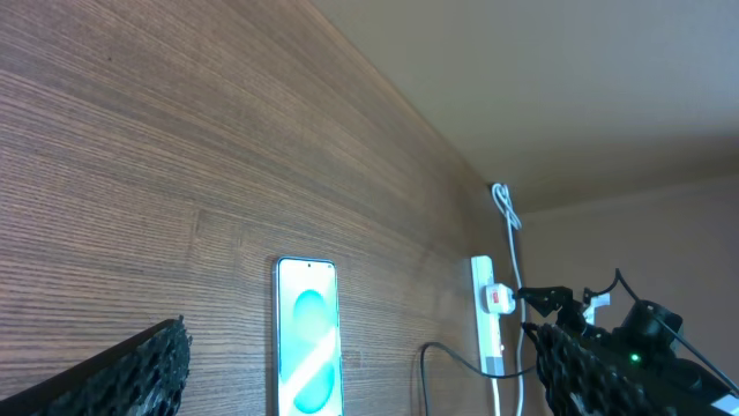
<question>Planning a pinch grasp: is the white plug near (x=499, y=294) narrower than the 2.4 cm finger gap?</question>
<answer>no</answer>
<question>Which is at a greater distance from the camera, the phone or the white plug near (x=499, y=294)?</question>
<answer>the white plug</answer>
